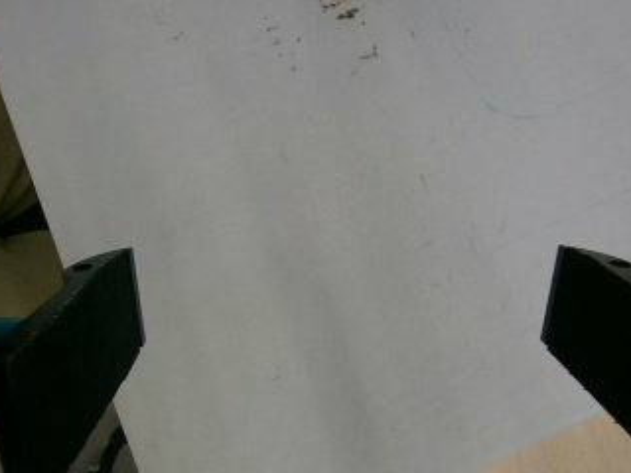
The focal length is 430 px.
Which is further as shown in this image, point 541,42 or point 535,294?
point 541,42

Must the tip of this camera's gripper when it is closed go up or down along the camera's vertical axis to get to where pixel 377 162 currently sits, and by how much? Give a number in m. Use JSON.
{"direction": "up", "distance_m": 0.056}

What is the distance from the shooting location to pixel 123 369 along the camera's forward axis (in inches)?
3.51

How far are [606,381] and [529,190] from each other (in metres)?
0.24

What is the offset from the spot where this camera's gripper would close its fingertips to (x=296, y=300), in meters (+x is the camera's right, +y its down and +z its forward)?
(-0.016, 0.035, 0.164)

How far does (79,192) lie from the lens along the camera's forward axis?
0.893 ft

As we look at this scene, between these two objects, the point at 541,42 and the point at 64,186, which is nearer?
the point at 64,186

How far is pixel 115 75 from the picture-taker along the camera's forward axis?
28.2 cm

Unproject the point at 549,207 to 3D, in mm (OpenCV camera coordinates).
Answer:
(158, -19, 297)

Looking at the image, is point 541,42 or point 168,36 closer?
point 168,36

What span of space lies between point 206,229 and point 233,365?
8.9 centimetres

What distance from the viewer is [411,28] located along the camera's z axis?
0.30 m

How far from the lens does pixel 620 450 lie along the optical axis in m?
0.30

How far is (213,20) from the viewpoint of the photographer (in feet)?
0.96

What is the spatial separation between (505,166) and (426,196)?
5.9cm

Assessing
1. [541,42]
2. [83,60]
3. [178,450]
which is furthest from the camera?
[541,42]

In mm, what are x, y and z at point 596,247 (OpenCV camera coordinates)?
(189, 7, 297)

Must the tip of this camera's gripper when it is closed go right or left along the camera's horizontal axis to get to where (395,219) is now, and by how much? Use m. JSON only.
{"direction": "right", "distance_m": 0.049}

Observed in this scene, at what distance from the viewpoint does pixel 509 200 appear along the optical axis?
295mm

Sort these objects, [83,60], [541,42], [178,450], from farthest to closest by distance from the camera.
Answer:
[541,42], [83,60], [178,450]

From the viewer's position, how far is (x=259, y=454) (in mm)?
264

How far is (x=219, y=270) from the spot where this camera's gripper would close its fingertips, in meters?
0.17

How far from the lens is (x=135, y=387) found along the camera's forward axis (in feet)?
0.86

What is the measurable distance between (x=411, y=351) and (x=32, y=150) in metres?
0.28

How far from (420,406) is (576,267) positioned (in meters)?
0.21

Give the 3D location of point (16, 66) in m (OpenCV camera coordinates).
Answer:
(-0.202, -0.116, 0.278)

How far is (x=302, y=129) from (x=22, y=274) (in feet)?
1.03
